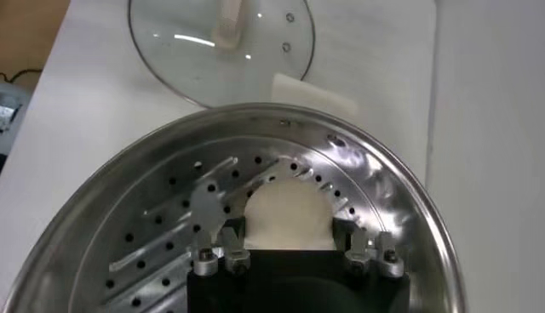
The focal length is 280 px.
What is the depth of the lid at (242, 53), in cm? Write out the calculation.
Real size ≈ 25.8 cm
Edge pixels: (140, 53), (312, 53)
Apparent size = 312 - 140 = 172 px
Distance from the camera = focal length · real size / apparent size = 280 · 25.8 / 172 = 42.0 cm
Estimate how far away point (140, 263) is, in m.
0.22
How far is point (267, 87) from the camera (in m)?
0.42
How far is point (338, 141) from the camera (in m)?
0.23
